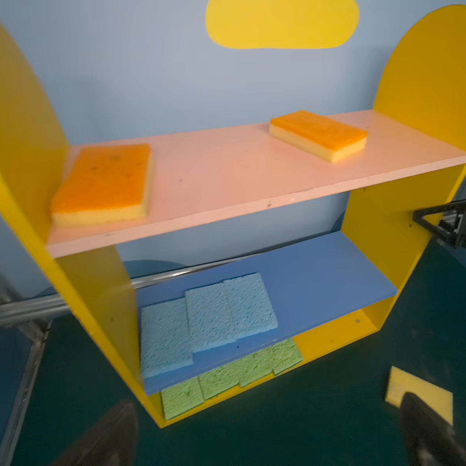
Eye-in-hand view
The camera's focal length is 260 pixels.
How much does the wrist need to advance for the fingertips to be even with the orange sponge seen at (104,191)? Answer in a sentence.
Along the tool axis, the orange sponge seen at (104,191) sits beyond the tool tip by 0.156 metres.

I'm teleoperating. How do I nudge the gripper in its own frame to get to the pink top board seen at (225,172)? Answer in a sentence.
Using the gripper's own axes, the move from the fingertips to the pink top board seen at (225,172) is 0.040 metres to the left, 0.037 metres up and 0.235 metres forward.

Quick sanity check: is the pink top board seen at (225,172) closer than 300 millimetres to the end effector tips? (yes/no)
yes

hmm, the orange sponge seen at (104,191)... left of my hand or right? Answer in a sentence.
Relative to the end effector, the orange sponge seen at (104,191) falls on the left.

